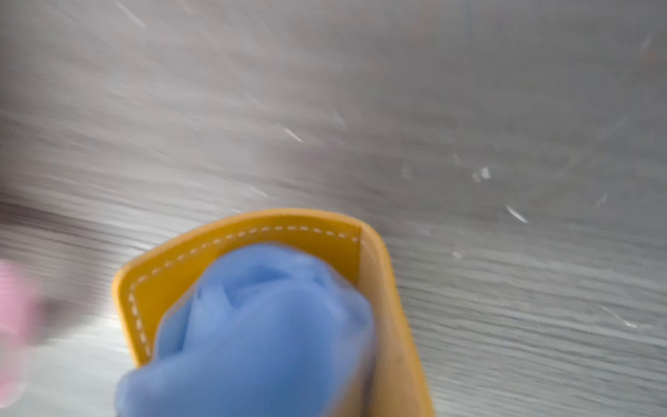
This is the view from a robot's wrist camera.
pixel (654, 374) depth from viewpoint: 7 inches
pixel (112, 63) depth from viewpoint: 6 inches
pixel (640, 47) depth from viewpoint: 6 inches
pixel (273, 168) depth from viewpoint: 6 inches
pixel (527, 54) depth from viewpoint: 6 inches
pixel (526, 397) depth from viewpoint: 7 inches
